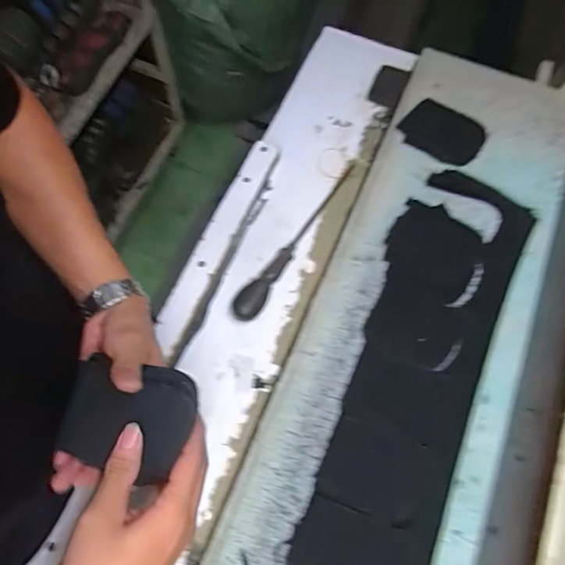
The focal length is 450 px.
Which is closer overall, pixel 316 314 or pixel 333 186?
pixel 316 314

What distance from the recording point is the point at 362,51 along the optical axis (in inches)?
28.05

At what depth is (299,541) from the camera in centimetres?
44.1

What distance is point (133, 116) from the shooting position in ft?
5.840

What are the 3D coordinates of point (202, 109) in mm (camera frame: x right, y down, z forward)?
(-339, -732, 1889)

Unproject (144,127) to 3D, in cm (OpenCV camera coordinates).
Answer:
(-55.7, -62.7, 180.4)

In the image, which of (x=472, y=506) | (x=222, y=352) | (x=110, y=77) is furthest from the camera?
(x=110, y=77)

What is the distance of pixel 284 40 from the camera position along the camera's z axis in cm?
127.1

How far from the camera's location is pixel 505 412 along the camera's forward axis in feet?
1.607

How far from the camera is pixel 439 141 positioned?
0.620 m

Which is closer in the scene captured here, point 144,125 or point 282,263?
point 282,263

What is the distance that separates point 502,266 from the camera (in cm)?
55.3

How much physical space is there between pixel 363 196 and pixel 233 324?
0.244 metres

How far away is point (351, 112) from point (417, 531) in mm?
559

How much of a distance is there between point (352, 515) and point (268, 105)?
5.483 ft

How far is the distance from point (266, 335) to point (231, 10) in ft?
3.361

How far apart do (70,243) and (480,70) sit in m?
0.625

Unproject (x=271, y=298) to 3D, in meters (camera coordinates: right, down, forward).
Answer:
(-0.014, 0.020, 0.564)

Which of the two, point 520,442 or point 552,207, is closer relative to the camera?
point 520,442

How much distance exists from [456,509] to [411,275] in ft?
0.848

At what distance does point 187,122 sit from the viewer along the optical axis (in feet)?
6.228

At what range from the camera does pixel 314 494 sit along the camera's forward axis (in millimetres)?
456

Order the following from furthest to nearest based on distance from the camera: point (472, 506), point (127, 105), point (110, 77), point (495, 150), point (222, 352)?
point (127, 105) → point (110, 77) → point (495, 150) → point (222, 352) → point (472, 506)
